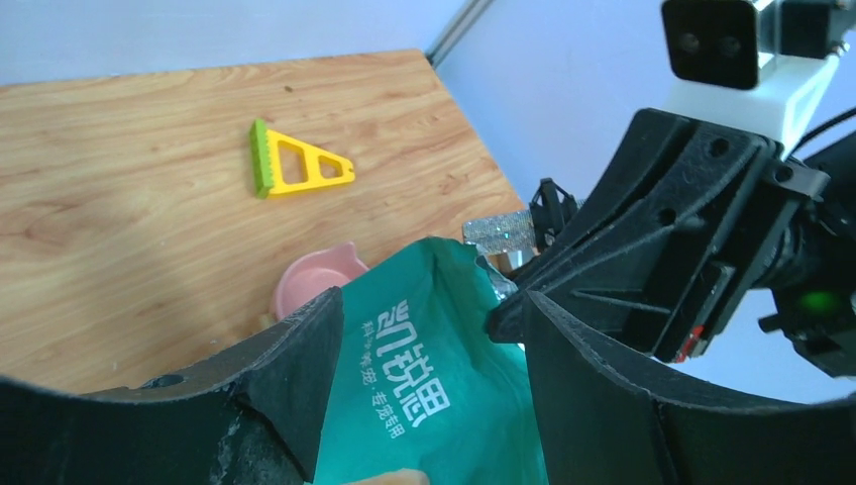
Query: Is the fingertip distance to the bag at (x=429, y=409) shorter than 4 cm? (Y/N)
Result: N
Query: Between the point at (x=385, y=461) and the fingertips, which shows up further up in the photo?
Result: the fingertips
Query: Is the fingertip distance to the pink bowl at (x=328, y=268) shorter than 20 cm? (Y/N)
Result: N
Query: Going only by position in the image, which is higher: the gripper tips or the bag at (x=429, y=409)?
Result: the gripper tips
